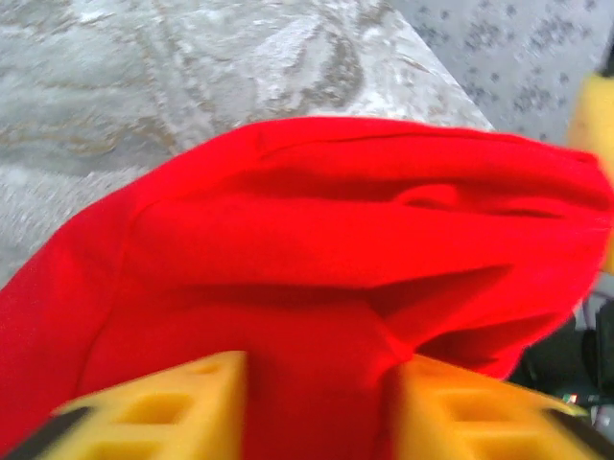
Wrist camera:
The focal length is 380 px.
[request] What depth does the camera see the surface at column 11, row 249 at? Measure in mm. Return JSON.
[reply] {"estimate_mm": 216}
[request] What's the camera's distance to the surface at column 153, row 416? Measure in mm. Return JSON.
[reply] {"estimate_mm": 72}
[request] How much distance separates the camera from the surface at column 93, row 408? Measure in mm. Return JSON.
[reply] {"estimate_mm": 64}
[request] How much distance lies between the surface at column 174, row 60 and the surface at column 93, row 408, point to point? Measure in mm. Return JSON.
[reply] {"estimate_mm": 309}
